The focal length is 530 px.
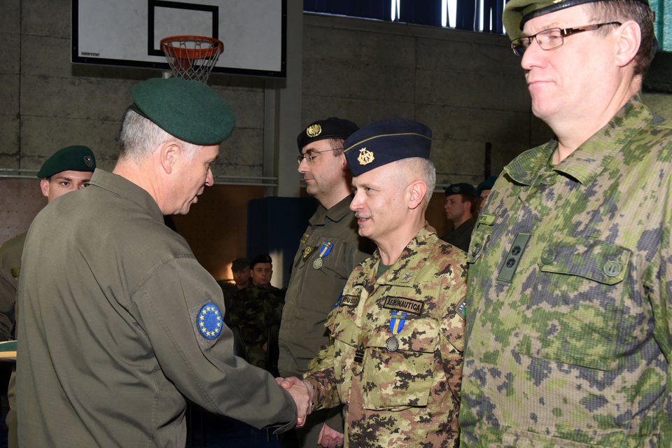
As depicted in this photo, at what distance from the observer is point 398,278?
1732 millimetres

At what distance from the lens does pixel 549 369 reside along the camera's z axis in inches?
40.8

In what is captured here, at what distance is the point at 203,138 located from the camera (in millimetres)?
1433

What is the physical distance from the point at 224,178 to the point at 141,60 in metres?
2.52

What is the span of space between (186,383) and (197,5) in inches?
194

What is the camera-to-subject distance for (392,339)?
1629 millimetres

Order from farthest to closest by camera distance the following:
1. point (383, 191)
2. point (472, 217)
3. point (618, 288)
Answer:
point (472, 217) > point (383, 191) > point (618, 288)

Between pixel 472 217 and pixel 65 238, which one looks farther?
pixel 472 217

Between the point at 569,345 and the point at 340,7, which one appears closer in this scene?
the point at 569,345

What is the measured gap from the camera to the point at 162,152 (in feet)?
4.61

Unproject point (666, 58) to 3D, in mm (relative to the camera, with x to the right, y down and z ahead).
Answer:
(1241, -622, 1993)

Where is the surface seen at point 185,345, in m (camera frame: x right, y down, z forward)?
(-0.35, 0.29, 1.25)

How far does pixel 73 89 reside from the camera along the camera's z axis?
6.90 meters

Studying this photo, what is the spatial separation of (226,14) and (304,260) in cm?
385

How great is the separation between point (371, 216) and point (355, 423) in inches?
26.7

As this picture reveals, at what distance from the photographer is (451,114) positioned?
834cm

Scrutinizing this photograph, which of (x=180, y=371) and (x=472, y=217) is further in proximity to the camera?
(x=472, y=217)

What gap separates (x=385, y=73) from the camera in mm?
8078

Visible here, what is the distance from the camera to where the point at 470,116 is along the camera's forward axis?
841 centimetres

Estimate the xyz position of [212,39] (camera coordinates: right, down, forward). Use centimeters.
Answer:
(-117, -175, 504)

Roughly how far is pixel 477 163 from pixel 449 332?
722 cm

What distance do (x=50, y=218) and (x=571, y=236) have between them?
1.20 metres

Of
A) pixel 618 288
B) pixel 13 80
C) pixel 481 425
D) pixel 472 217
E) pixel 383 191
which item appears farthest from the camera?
pixel 13 80
